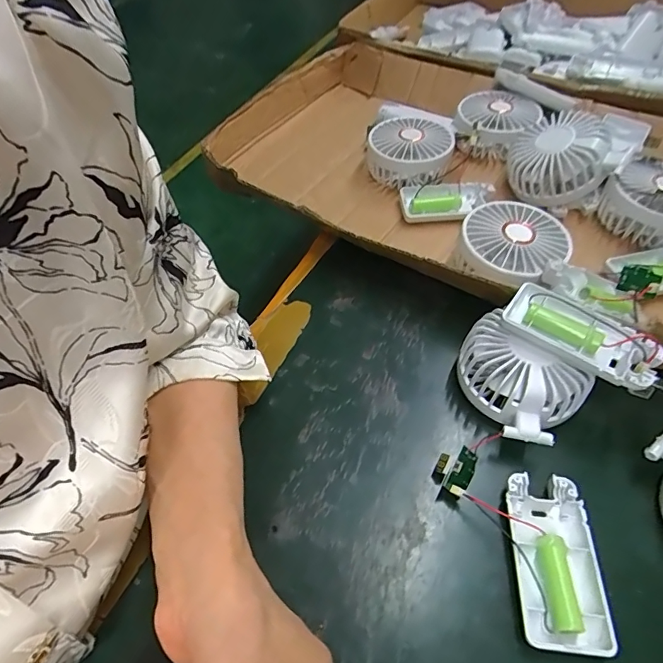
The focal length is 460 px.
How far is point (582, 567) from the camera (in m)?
0.261
